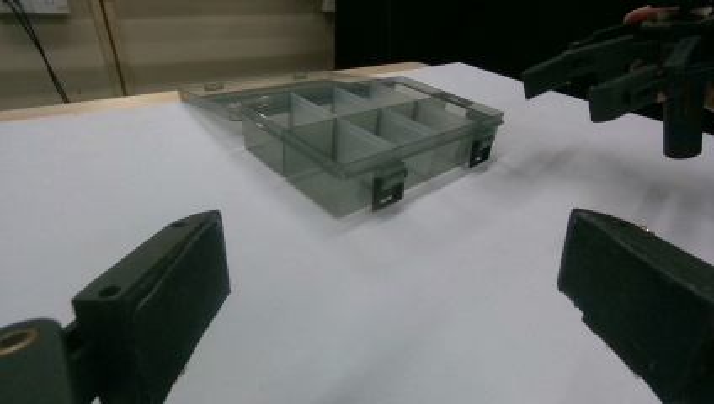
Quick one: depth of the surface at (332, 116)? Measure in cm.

The surface at (332, 116) sits about 28.3 centimeters away.

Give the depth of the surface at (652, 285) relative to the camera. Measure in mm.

I'd say 65 millimeters.

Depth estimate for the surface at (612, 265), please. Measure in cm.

It's 7.3 centimeters away.

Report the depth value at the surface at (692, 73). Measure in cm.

The surface at (692, 73) sits about 23.9 centimeters away.

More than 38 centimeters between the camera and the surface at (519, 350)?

no

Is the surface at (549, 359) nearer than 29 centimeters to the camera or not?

yes

